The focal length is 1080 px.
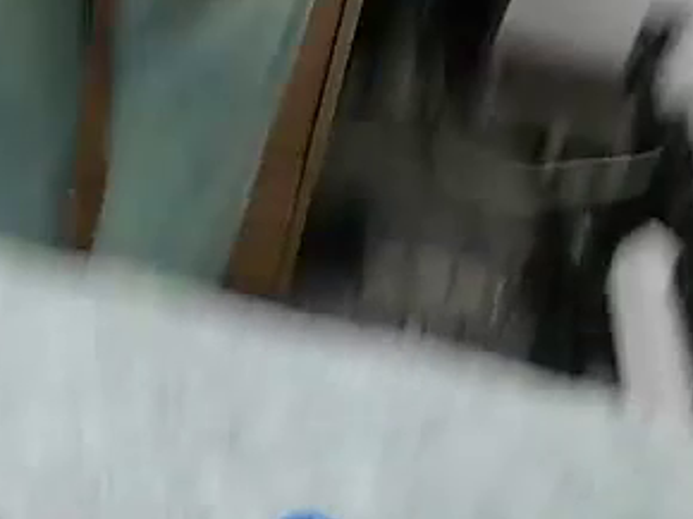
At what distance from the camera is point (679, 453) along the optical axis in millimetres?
503

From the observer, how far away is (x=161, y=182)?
3.081 feet

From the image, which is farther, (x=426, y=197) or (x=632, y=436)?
(x=426, y=197)

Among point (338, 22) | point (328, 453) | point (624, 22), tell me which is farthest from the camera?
point (624, 22)

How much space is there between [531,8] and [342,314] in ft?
1.93

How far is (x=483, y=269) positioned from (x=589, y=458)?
993 mm

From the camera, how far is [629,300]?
54.57 inches

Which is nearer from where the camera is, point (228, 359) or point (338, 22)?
point (228, 359)

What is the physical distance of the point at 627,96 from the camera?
1.67 m

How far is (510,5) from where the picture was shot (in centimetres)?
163.9

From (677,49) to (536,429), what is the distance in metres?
1.22

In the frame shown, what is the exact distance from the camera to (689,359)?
1.34 meters

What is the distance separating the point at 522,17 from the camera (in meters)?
1.66

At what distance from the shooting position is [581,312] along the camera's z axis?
140.1cm

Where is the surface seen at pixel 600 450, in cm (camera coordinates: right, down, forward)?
(11.7, 8.8, 49.3)

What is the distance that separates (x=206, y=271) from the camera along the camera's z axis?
1028mm

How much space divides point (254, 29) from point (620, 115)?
968mm

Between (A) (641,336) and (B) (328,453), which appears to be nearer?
(B) (328,453)

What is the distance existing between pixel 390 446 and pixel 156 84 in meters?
0.49

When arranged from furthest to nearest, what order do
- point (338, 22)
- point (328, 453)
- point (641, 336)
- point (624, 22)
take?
point (624, 22)
point (641, 336)
point (338, 22)
point (328, 453)

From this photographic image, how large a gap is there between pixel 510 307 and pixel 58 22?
0.77 meters

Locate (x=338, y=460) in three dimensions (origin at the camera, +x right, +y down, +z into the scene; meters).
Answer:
(-0.004, 0.085, 0.457)

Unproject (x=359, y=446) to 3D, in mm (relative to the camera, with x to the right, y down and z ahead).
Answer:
(6, 80, 464)
